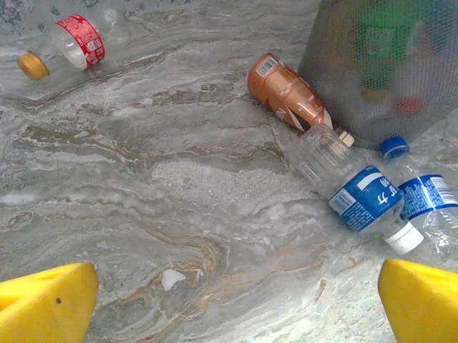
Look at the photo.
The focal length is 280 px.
In this gripper-camera shot, is the red-labelled bottle at (68, 44) positioned within 25cm of the fingertips, measured point to point? Reply YES or NO. Answer: NO
To place the red-labelled bottle at (68, 44) at the orange-brown bottle at (286, 89), which direction across the image would it travel, left or right? Answer: right
Which is positioned farther from the gripper's fingertips, the blue-capped blue-labelled bottle at (429, 200) or the white-capped blue-labelled bottle at (351, 189)? Answer: blue-capped blue-labelled bottle
